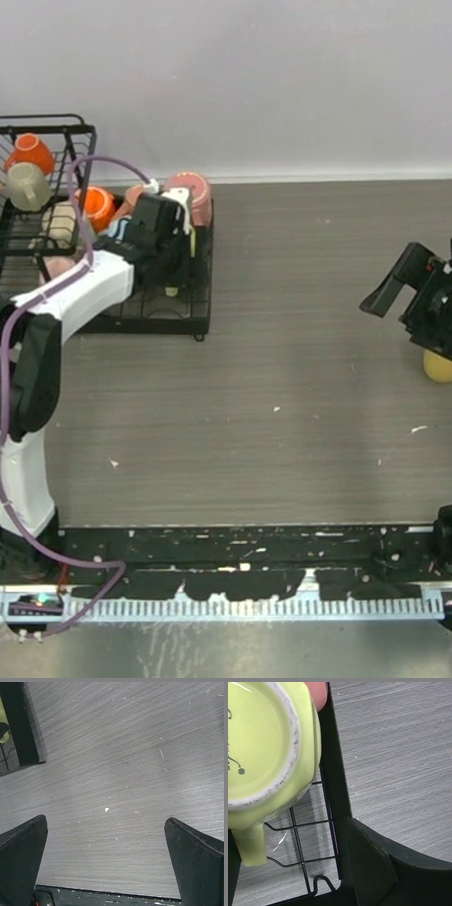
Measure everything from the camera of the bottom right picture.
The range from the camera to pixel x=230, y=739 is 6.8 cm.
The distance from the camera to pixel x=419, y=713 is 25.0 cm.
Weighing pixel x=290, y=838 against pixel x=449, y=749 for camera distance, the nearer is pixel x=290, y=838.
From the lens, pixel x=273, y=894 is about 21.8 cm away.
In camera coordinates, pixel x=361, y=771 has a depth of 23.5 cm.
